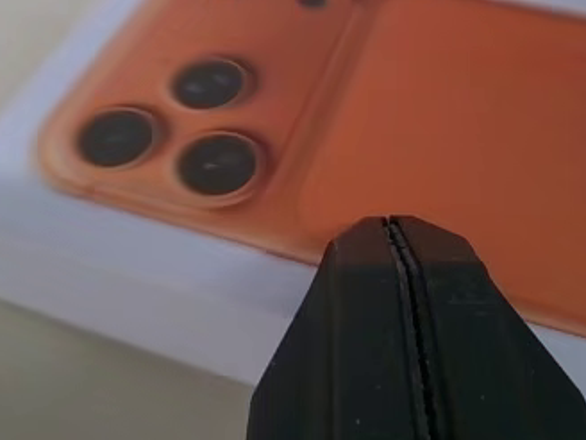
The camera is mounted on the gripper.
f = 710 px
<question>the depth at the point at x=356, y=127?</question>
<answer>11.8 cm</answer>
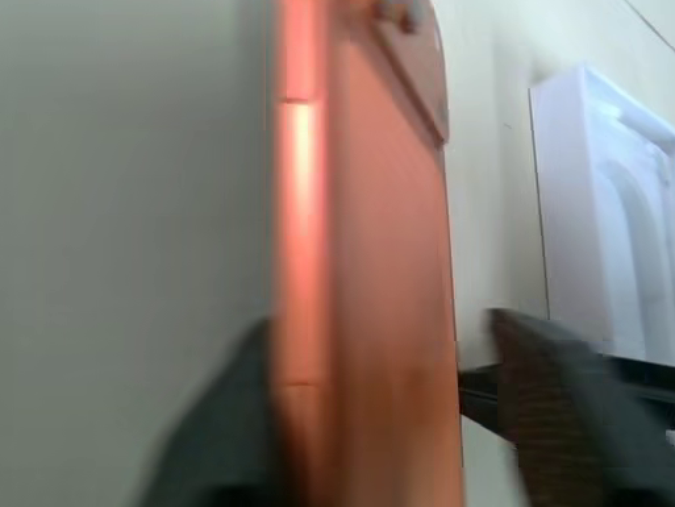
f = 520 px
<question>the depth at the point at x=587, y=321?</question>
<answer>18.3 cm</answer>
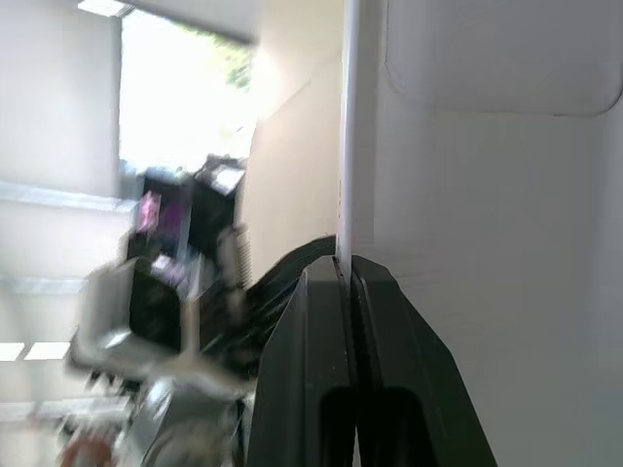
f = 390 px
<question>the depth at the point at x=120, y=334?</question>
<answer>16.3 cm</answer>
